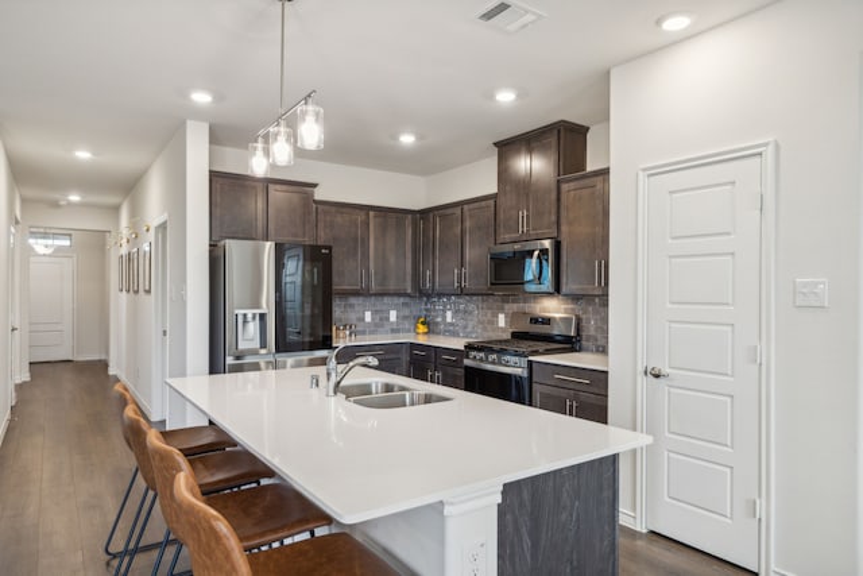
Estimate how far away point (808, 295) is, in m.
2.350
